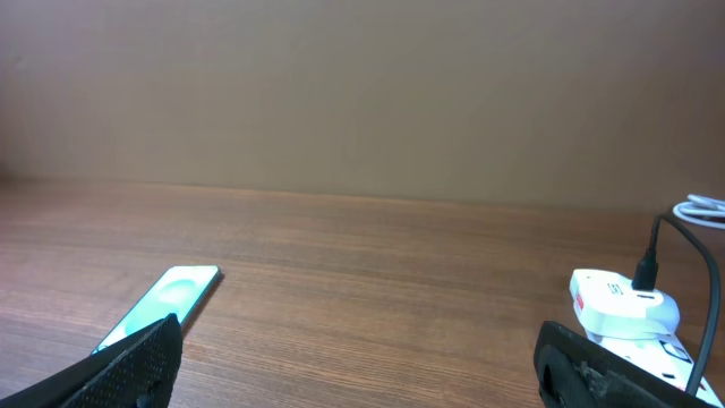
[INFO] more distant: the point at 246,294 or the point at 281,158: The point at 281,158
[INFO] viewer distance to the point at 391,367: 32cm
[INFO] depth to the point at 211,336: 36cm
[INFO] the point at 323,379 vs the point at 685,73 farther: The point at 685,73
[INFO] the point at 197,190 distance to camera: 71cm
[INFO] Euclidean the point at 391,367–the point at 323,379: 6cm
